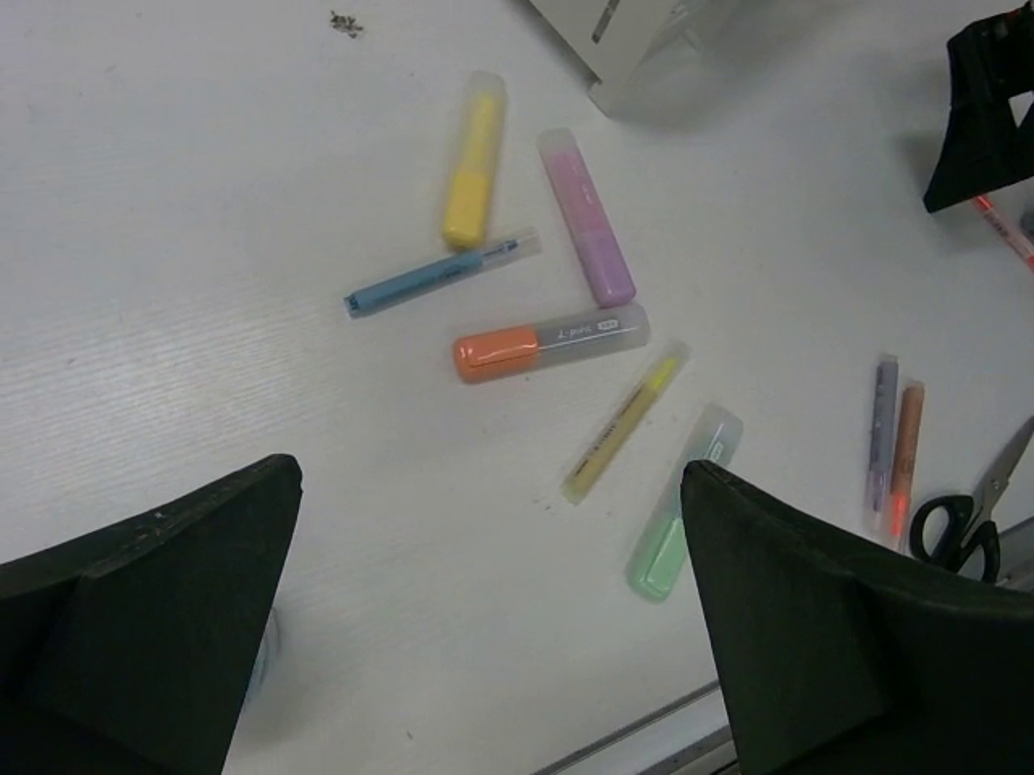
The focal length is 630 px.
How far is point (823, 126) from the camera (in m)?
0.458
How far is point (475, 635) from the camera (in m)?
0.321
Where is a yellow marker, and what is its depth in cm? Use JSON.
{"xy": [663, 372], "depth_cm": 37.3}
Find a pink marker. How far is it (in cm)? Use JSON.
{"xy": [605, 267], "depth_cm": 37.0}
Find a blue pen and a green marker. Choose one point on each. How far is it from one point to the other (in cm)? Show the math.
Blue pen: at (404, 286), depth ≈ 34.4 cm
Green marker: at (663, 552), depth ≈ 34.1 cm
Offset in the image plane ≈ 20.1 cm
Depth offset = 34.4 - 34.1 = 0.3 cm
Straight-line distance = sqrt(offset in the image plane^2 + depth offset^2) = sqrt(20.1^2 + 0.3^2) = 20.1 cm
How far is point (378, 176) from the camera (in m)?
0.365
